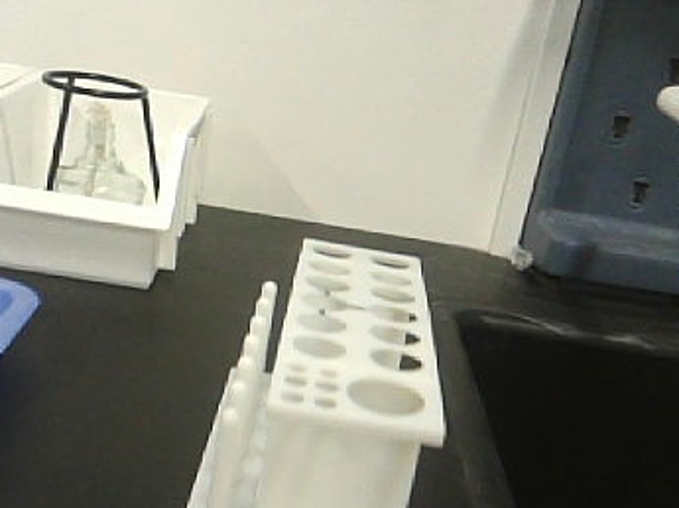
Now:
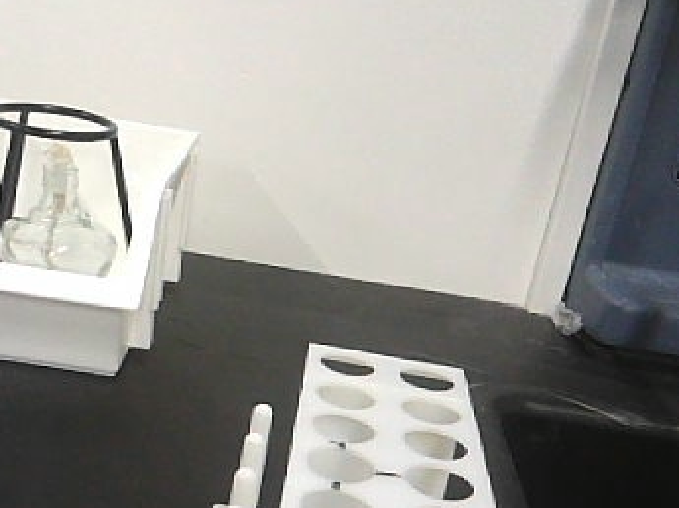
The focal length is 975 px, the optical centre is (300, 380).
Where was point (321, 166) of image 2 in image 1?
[314, 130]
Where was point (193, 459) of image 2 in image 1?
[214, 343]
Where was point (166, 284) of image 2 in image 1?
[186, 224]
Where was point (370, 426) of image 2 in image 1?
[348, 284]
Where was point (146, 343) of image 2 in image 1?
[171, 266]
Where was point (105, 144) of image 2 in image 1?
[137, 103]
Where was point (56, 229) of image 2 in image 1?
[97, 174]
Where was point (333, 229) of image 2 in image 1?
[324, 184]
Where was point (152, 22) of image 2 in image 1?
[171, 7]
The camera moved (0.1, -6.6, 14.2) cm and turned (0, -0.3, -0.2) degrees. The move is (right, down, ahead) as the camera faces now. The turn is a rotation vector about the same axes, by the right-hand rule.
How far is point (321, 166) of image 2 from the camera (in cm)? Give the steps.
Match in image 1: (314, 130)
Lens distortion: small
Without the rotation = (314, 130) rotated by (0, 0.3, 0.2) degrees = (320, 130)
Parallax in y = 130 - 166 = -36 px
Pixels from centre = 130 - 380 = -250 px
Depth = (focal length * move down - pixels from centre * move ahead) / parallax = (975 * (-6.6) - (-250) * 14.2) / (-36) = (-6435 - (-3550)) / (-36) = -2885 / (-36) = 80.1 cm
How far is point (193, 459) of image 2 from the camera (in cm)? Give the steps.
Match in image 1: (214, 343)
Lens distortion: small
Without the rotation = (214, 343) rotated by (0, 0.3, 0.2) degrees = (219, 343)
Parallax in y = 343 - 459 = -116 px
Pixels from centre = 343 - 380 = -37 px
Depth = (focal length * move down - pixels from centre * move ahead) / parallax = (975 * (-6.6) - (-37) * 14.2) / (-116) = (-6435 - (-525.4)) / (-116) = -5909.6 / (-116) = 50.9 cm
